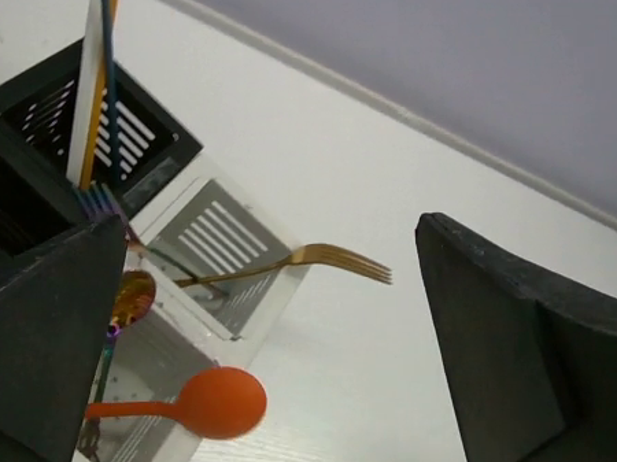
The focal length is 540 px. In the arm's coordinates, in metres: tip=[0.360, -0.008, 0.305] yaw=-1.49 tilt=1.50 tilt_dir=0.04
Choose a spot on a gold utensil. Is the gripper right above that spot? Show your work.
Gold utensil: at (317, 252)
Where the gripper would land: (58, 401)
Gap right in the image ≈ 0.114 m
Gap up in the image ≈ 0.077 m
Image right, in the arm's axes = (cos(yaw), sin(yaw)) = (cos(-1.49), sin(-1.49)) = (0.081, -0.997)
Image up, in the arm's axes = (-sin(yaw), cos(yaw)) = (0.997, 0.081)
Move = gap right × image right + gap up × image up = 0.114 × (0.081, -0.997) + 0.077 × (0.997, 0.081) = (0.086, -0.107) m
Target = tip + move = (0.360, -0.008) + (0.086, -0.107) = (0.446, -0.115) m
Distance to move = √(0.086² + (-0.107)²) = 0.137 m
Lined up (within 0.02 m)? 0.137 ≥ 0.02, so no
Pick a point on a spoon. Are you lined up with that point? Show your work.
Spoon: at (220, 403)
Where the gripper would land: (58, 401)
Gap right in the image ≈ 0.054 m
Gap up in the image ≈ -0.018 m
Image right, in the arm's axes = (cos(yaw), sin(yaw)) = (cos(-1.49), sin(-1.49)) = (0.081, -0.997)
Image up, in the arm's axes = (-sin(yaw), cos(yaw)) = (0.997, 0.081)
Move = gap right × image right + gap up × image up = 0.054 × (0.081, -0.997) + (-0.018) × (0.997, 0.081) = (-0.014, -0.055) m
Target = tip + move = (0.360, -0.008) + (-0.014, -0.055) = (0.346, -0.063) m
Distance to move = √((-0.014)² + (-0.055)²) = 0.057 m
Lined up (within 0.02 m)? 0.057 ≥ 0.02, so no
